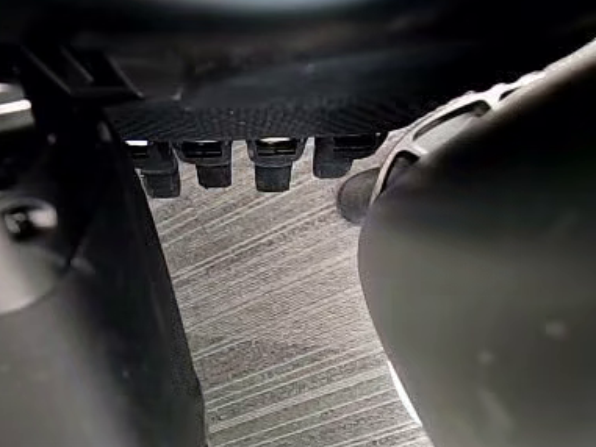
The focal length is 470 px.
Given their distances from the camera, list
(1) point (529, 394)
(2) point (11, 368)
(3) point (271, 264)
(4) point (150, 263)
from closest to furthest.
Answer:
1. (2) point (11, 368)
2. (4) point (150, 263)
3. (1) point (529, 394)
4. (3) point (271, 264)

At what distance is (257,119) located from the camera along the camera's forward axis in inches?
2.97

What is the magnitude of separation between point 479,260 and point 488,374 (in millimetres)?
26

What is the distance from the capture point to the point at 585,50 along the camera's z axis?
0.361 feet

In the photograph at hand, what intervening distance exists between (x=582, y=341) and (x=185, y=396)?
74 mm

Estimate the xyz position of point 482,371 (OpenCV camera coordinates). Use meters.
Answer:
(0.042, 0.034, 0.113)

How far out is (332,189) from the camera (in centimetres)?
64.5

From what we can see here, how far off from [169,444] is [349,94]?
0.182ft

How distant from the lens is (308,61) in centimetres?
5.8

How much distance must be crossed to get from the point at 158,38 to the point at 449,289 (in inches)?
3.72

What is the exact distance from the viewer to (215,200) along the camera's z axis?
65.6 centimetres

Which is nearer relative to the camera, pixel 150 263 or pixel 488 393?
pixel 150 263

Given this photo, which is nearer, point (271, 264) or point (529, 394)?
point (529, 394)

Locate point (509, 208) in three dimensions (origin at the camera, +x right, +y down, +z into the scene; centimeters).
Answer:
(4.5, -0.3, 11.2)

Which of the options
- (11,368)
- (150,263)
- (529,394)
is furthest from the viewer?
(529,394)

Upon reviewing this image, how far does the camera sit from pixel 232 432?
695 mm

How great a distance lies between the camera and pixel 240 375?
2.245ft

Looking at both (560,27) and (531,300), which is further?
(531,300)

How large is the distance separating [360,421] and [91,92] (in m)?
0.700

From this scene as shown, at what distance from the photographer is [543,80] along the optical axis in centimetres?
11.7

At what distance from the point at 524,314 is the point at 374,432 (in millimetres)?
646

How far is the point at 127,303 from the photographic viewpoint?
2.30 inches

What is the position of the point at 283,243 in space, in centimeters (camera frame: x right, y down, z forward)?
(-2.0, 2.8, 65.7)
